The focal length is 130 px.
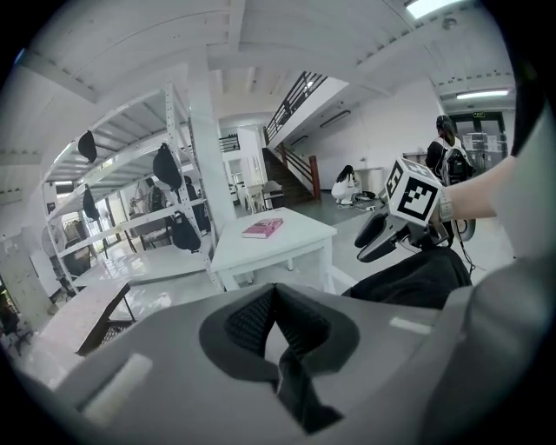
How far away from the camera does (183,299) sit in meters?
1.126

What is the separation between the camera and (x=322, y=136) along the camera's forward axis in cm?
393.9

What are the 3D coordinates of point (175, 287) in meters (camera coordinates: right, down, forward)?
(-1.256, 0.852, 1.315)

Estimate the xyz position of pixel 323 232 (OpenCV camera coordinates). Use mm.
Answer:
(236, 61, 616)

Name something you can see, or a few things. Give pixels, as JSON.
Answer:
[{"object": "clothing", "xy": [417, 279]}]

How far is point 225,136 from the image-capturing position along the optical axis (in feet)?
20.754

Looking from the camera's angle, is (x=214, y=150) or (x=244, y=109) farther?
(x=244, y=109)

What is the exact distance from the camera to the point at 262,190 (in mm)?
3071

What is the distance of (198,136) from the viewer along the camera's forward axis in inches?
39.06

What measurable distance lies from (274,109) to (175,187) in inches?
292.77

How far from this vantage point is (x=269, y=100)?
209.37 inches

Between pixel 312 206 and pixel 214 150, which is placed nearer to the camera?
pixel 214 150

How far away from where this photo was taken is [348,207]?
8.166ft

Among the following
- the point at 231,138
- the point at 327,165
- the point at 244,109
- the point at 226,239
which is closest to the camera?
the point at 226,239

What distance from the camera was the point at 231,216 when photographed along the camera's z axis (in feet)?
4.107

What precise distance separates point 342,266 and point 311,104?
3.628 metres

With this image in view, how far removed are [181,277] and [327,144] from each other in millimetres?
5134

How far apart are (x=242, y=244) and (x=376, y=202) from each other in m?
2.889
